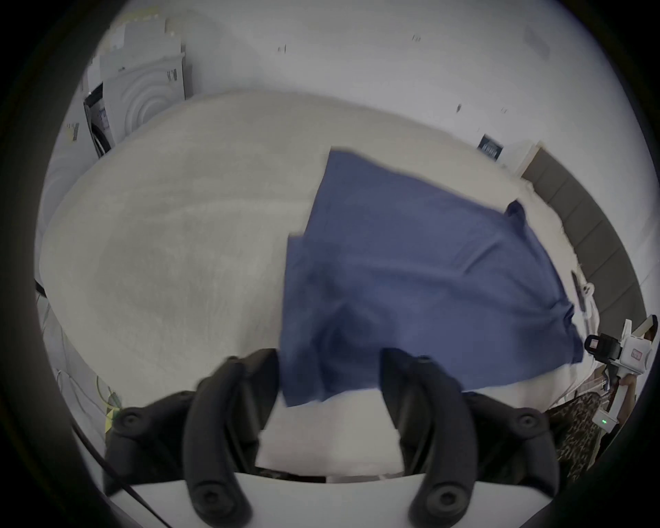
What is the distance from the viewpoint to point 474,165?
518 millimetres

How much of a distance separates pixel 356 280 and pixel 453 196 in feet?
0.95

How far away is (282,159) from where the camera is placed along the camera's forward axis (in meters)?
0.28

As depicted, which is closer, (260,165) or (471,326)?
(471,326)

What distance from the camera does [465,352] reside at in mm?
159

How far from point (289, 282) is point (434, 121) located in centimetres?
118.2

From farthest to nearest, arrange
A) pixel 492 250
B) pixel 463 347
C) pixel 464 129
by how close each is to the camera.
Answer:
pixel 464 129
pixel 492 250
pixel 463 347

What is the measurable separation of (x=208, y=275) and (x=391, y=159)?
37.5 centimetres

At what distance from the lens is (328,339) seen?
0.508 feet

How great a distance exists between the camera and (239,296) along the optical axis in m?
0.16

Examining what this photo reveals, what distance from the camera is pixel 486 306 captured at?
18.8 centimetres

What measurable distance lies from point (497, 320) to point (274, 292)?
10.40 inches

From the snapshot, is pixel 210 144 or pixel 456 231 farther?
pixel 210 144

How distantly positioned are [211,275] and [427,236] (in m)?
0.24

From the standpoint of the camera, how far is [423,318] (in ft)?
0.56

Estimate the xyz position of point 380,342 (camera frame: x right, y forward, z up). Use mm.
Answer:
(42, 152, -66)

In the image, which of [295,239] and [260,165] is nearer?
[295,239]

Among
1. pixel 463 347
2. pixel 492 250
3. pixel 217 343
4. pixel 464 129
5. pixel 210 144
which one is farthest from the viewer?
pixel 464 129

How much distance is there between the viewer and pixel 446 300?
185mm

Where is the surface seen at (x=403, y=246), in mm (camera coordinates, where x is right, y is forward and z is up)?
(81, 207, 20)

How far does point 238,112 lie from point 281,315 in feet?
1.97

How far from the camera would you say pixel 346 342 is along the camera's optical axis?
0.16 meters

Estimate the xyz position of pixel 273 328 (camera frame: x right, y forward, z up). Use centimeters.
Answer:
(-4.7, 15.0, -5.3)
